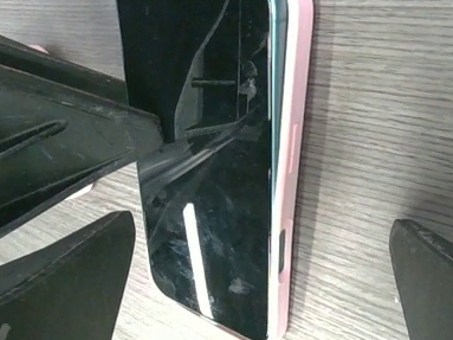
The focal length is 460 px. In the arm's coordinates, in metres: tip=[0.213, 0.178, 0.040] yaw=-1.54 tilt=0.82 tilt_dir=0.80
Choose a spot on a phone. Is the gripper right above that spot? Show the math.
Phone: pixel (217, 32)
Where the gripper would land: (289, 212)
Gap right in the image ~ -0.022 m
Gap up in the image ~ 0.060 m
Image right, in the arm's axes = (cos(yaw), sin(yaw)) = (cos(-1.54), sin(-1.54)) = (0.031, -1.000)
Image up, in the arm's axes = (-sin(yaw), cos(yaw)) = (1.000, 0.031)
Move = gap right * image right + gap up * image up = -0.022 * (0.031, -1.000) + 0.060 * (1.000, 0.031) = (0.059, 0.024) m
Target = tip + move = (0.213, 0.178) + (0.059, 0.024) = (0.272, 0.202) m
Distance to move = sqrt(0.059**2 + 0.024**2) = 0.064 m
Lined up (within 0.02 m)? 0.064 >= 0.02, so no
